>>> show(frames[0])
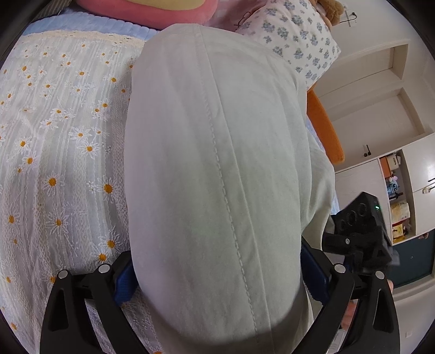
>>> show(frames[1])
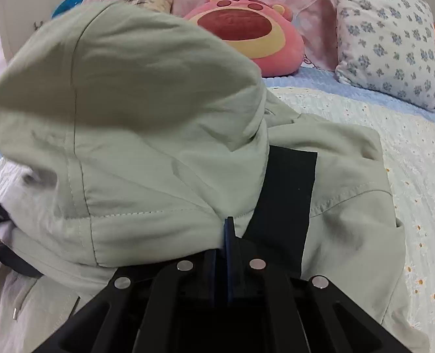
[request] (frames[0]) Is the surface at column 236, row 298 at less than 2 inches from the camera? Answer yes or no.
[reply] no
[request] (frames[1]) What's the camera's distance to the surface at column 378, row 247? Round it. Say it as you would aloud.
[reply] three inches
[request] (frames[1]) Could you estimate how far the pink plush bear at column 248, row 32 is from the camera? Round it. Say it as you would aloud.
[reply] fourteen inches
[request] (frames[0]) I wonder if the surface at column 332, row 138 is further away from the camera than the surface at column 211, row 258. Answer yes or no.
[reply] yes
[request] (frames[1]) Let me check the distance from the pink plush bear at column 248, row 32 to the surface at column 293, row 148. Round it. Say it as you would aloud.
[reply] fourteen inches
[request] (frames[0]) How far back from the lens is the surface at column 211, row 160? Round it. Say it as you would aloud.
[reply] three inches
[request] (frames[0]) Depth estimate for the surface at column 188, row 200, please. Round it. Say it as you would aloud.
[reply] three inches
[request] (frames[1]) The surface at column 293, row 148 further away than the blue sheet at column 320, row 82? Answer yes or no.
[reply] no
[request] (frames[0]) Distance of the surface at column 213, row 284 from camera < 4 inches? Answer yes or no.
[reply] yes
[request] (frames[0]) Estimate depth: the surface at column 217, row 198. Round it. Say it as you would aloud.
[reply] three inches
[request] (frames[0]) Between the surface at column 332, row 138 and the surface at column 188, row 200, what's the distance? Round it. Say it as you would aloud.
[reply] thirty-six inches
